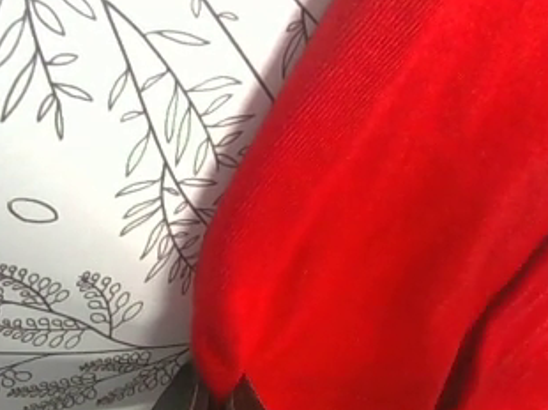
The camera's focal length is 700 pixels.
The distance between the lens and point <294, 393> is 16.6 cm.
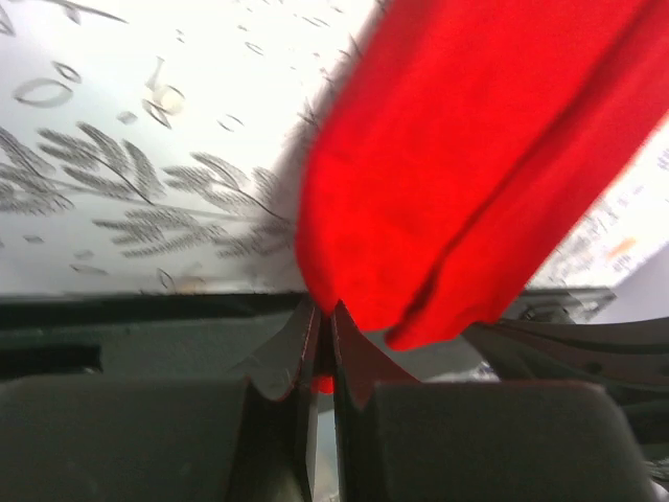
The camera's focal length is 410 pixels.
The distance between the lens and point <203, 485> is 3.7 cm.
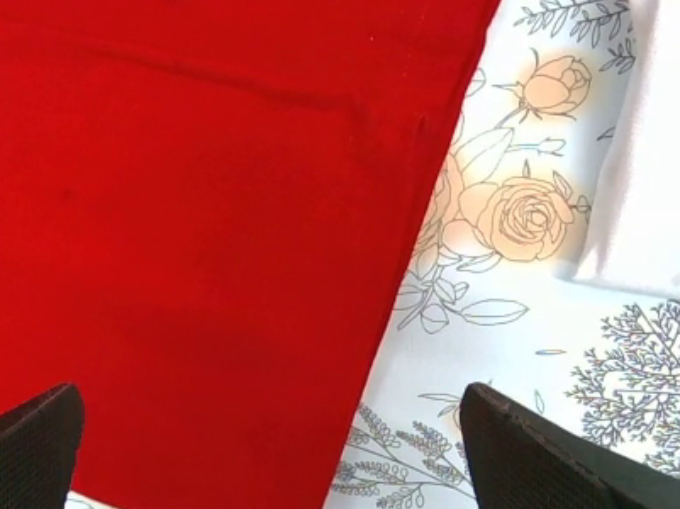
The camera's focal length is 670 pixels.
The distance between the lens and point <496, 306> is 21.8 cm.
